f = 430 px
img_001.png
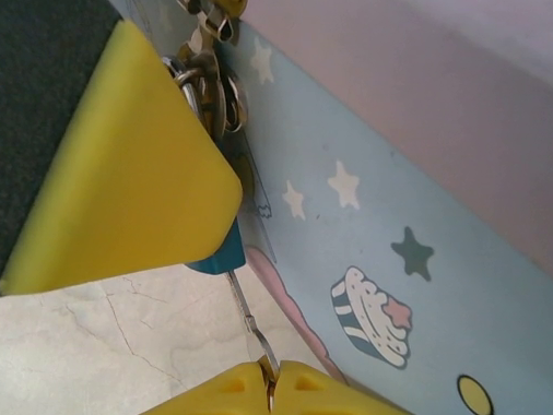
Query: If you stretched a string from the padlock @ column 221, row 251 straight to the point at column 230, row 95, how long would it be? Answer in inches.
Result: Approx. 1.2 in.
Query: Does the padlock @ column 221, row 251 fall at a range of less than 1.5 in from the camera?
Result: No.
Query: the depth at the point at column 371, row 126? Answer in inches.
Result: Approx. 2.1 in.
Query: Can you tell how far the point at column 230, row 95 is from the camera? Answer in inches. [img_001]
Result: Approx. 3.2 in.
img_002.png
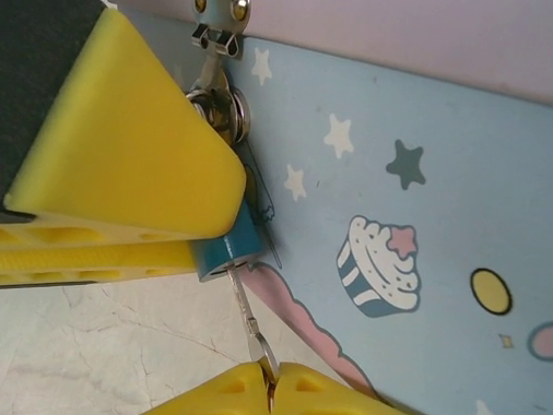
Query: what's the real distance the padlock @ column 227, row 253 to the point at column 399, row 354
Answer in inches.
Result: Approx. 1.5 in.
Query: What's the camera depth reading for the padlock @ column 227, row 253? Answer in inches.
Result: Approx. 3.5 in.
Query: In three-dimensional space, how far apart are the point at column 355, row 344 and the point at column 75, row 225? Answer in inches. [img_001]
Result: Approx. 2.0 in.
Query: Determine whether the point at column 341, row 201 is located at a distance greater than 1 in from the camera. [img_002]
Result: Yes.
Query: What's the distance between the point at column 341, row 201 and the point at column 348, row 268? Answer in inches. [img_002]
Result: Approx. 0.5 in.
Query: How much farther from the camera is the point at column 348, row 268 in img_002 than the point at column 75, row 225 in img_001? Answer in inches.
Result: 1.1 in.
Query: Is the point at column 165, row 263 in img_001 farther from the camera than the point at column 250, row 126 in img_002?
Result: No.
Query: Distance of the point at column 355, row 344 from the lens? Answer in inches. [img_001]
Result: Approx. 3.0 in.
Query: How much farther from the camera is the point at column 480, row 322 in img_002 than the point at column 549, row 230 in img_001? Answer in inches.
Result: 0.8 in.
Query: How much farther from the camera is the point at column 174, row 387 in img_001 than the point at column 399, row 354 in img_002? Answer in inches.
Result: 3.3 in.
